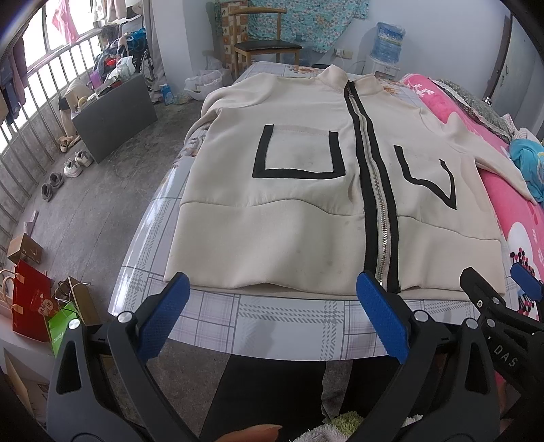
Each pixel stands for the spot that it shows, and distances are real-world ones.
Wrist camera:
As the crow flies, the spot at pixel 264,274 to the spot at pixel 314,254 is 52 mm.
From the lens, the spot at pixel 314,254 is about 196 mm away.
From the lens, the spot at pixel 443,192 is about 245 mm away.
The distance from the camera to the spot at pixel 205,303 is 179 mm.
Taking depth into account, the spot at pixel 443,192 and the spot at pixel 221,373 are 746 mm apart.
